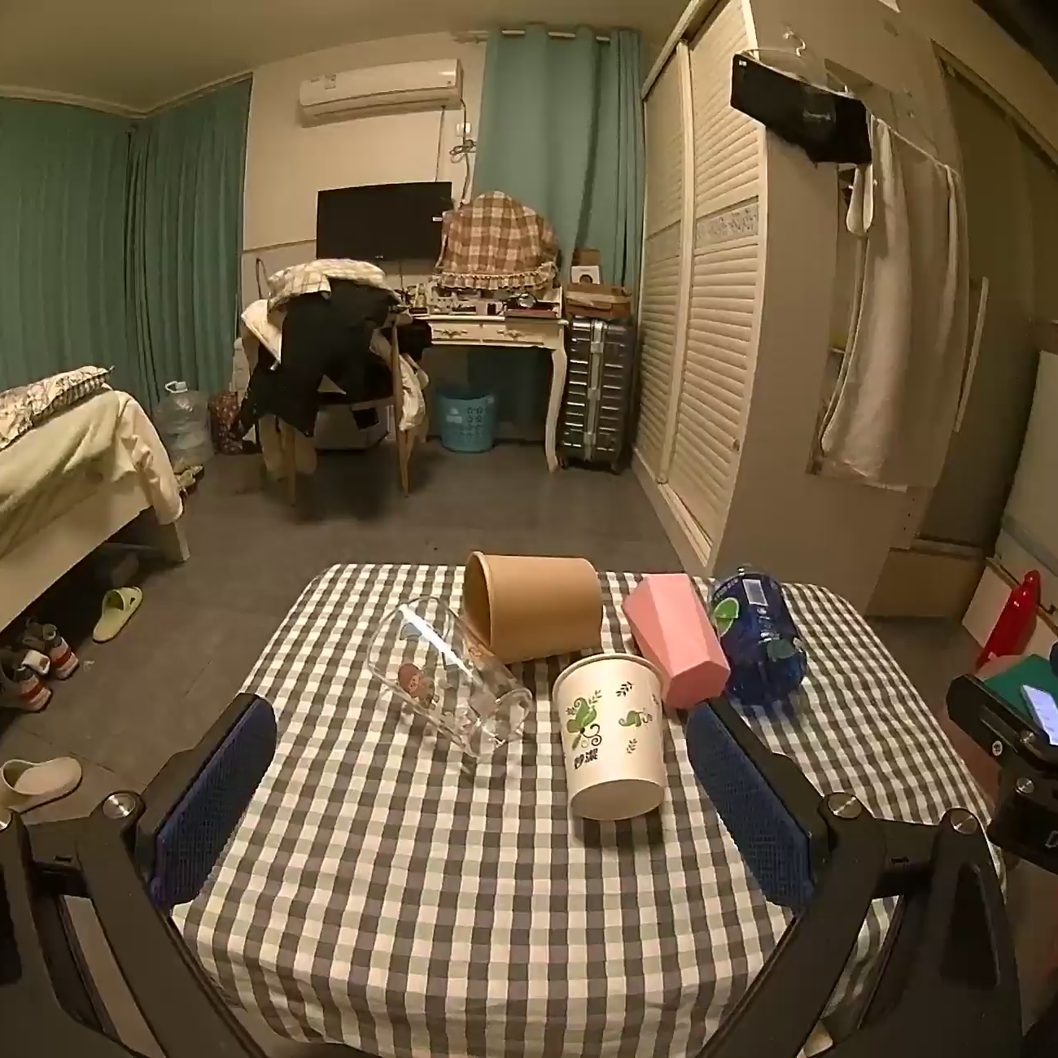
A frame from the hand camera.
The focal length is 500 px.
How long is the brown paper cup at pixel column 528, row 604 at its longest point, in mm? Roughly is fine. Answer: 111 mm.
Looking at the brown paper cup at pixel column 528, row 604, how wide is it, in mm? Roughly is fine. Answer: 75 mm.
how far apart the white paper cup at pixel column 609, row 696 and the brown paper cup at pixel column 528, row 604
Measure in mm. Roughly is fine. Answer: 96 mm.
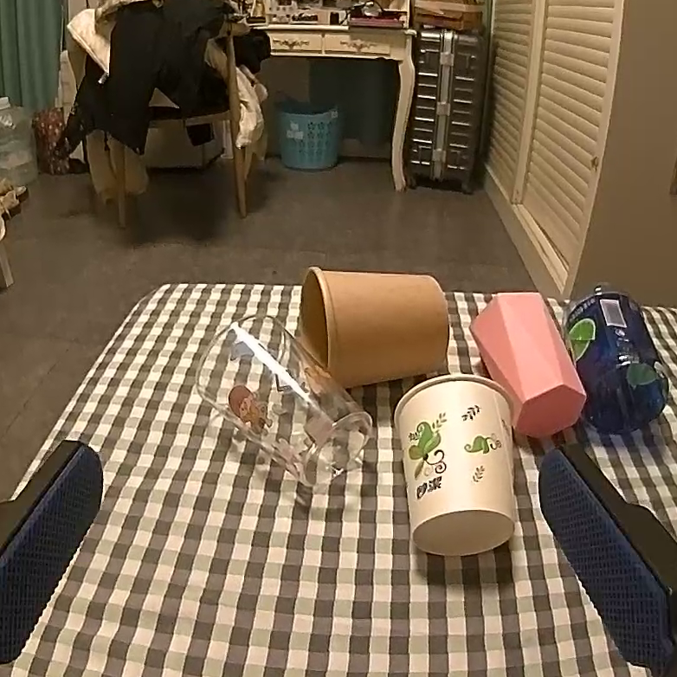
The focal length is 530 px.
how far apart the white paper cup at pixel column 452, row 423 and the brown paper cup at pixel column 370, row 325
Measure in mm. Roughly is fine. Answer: 96 mm.
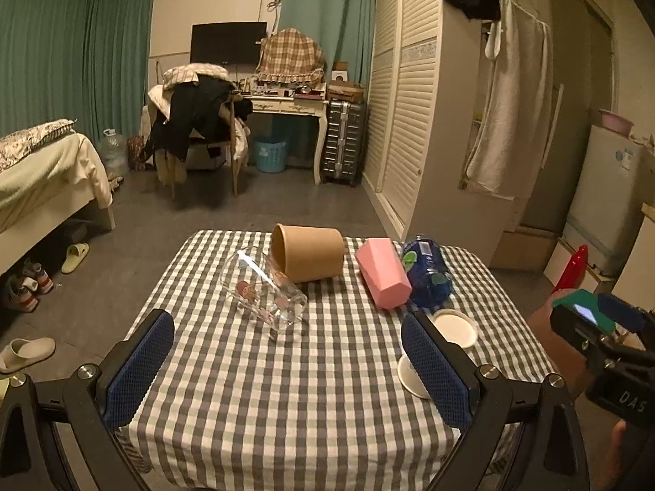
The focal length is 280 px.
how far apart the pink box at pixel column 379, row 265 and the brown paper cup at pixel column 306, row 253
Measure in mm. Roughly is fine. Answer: 105 mm.
